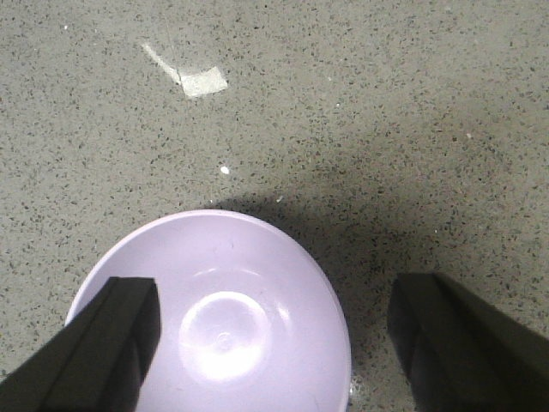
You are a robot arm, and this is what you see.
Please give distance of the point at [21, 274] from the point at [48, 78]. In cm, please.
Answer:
13.8 centimeters
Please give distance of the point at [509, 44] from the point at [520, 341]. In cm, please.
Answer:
25.9 centimeters
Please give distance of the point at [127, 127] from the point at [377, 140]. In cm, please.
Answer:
16.8 centimeters
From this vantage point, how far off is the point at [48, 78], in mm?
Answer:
307 millimeters
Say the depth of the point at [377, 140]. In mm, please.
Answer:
273 millimeters
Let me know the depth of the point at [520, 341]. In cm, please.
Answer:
7.8 centimeters
